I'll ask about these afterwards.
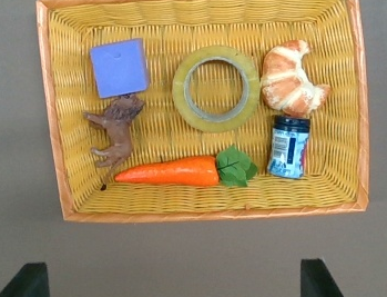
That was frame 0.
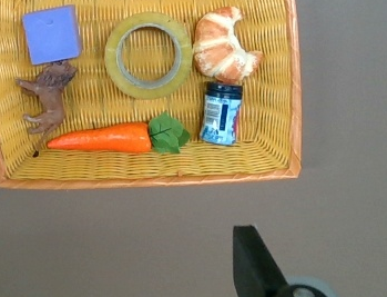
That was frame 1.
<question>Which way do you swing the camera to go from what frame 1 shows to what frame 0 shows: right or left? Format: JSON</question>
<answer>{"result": "left"}</answer>
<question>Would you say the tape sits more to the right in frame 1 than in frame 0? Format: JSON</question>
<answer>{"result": "no"}</answer>
